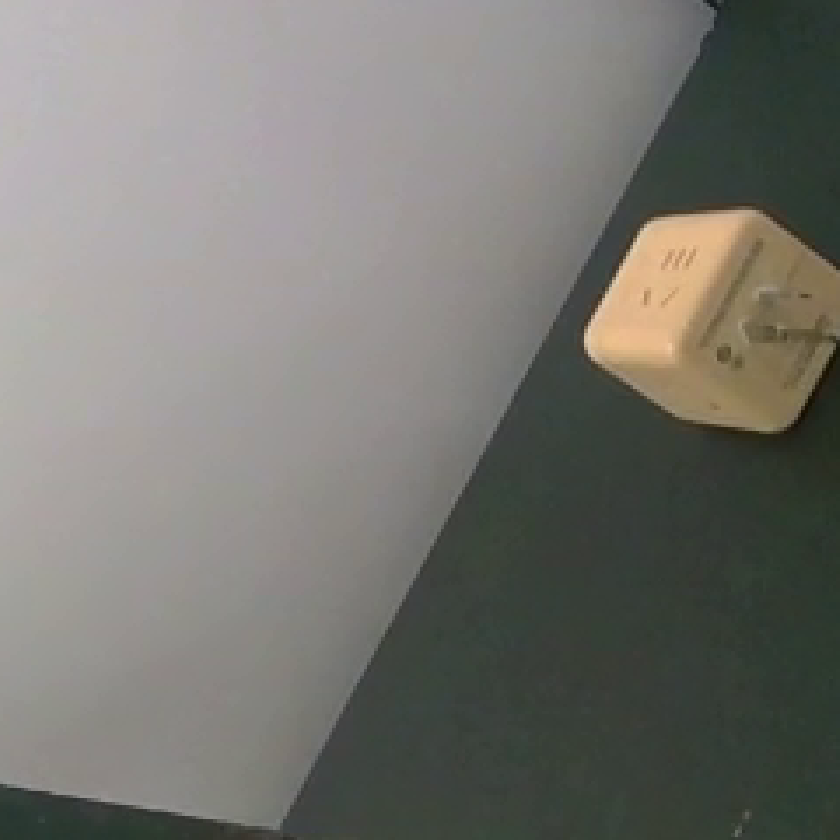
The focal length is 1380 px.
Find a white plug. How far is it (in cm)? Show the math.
Location: (719, 320)
Edges: (623, 261), (822, 371)
Size in the image = sqrt((822 - 623)^2 + (371 - 261)^2) = 227 px
Actual size: about 7.4 cm
Depth = focal length * actual size / size in the image = 1380 * 7.4 / 227 = 45.0 cm
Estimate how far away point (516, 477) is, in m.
0.59
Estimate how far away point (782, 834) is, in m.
0.37
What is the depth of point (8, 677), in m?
0.66
